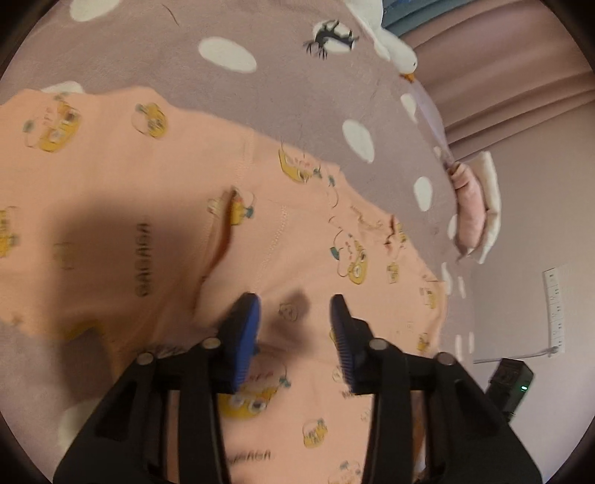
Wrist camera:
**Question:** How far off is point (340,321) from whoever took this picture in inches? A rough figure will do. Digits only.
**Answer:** 4

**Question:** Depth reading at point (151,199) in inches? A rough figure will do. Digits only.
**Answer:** 4

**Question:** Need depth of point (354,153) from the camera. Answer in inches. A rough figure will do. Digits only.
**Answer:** 10

